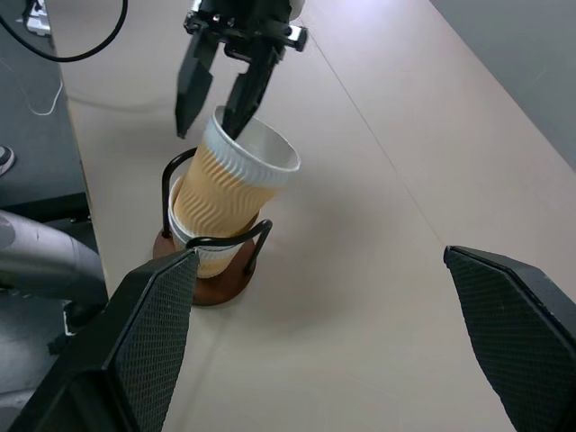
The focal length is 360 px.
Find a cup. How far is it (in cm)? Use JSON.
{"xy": [232, 177], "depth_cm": 23.0}
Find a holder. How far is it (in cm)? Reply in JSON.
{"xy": [220, 288], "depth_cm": 34.7}
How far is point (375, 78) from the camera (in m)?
0.589
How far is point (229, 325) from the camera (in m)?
0.340
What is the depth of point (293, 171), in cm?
24.5
